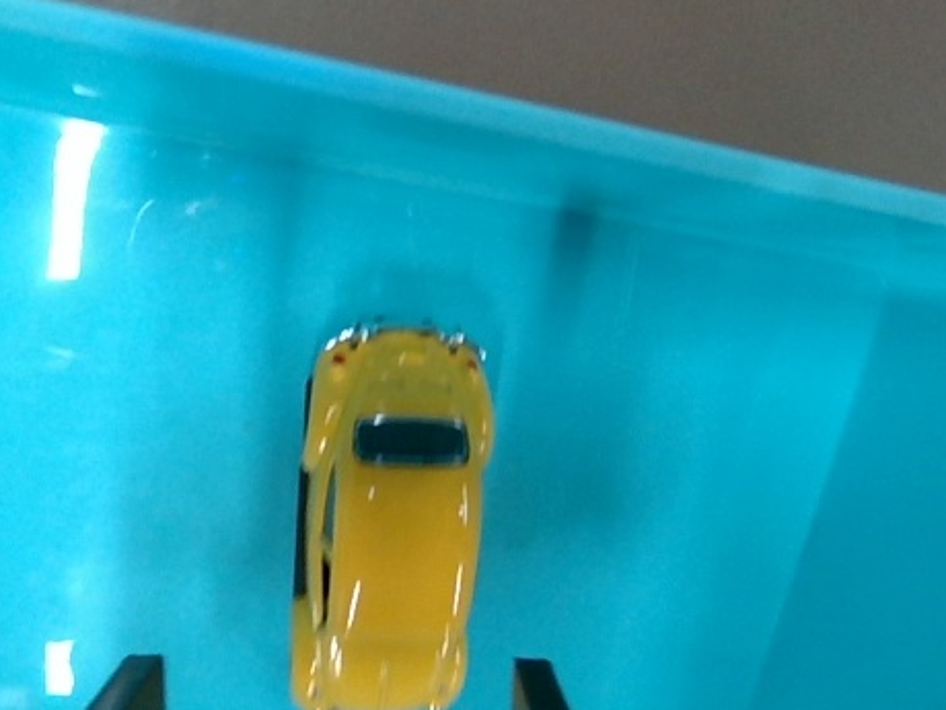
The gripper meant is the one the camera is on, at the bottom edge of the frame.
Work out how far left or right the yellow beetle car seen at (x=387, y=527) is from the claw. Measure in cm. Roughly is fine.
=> 1cm to the right or so.
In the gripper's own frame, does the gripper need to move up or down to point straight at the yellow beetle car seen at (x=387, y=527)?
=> Move the gripper up.
